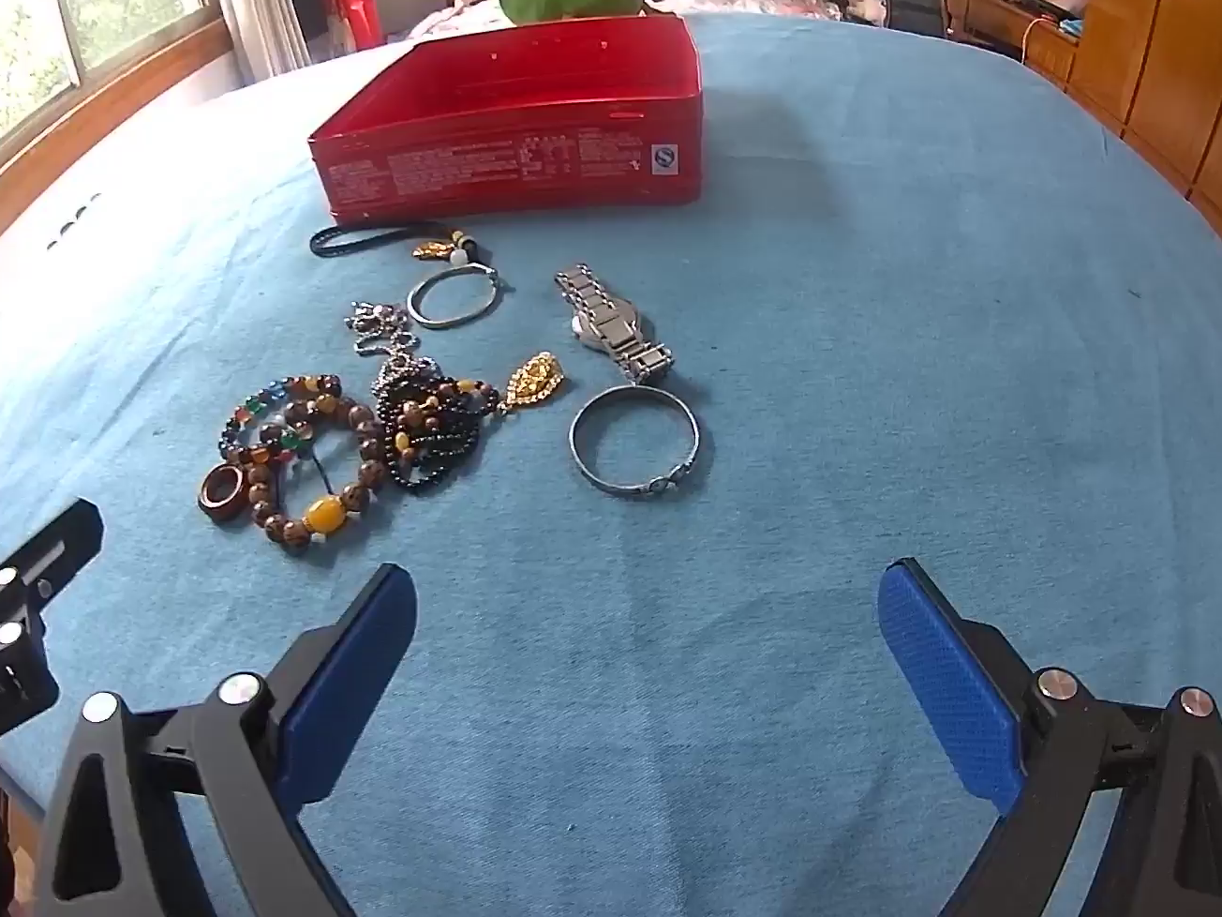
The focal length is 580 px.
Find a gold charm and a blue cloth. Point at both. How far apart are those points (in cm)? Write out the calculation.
Gold charm: at (534, 382), depth ≈ 23.3 cm
Blue cloth: at (951, 331), depth ≈ 25.8 cm
Difference in the image plane ≈ 20.0 cm
Depth difference = 25.8 - 23.3 = 2.5 cm
Straight-line distance = sqrt(difference in the image plane^2 + depth difference^2) = sqrt(20.0^2 + 2.5^2) = 20.2 cm
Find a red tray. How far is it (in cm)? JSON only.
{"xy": [571, 111], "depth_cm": 29.0}
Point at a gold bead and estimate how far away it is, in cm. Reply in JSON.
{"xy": [326, 517], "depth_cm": 18.5}
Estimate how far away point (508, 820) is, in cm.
12.9
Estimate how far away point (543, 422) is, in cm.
22.3
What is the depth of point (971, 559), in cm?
17.7
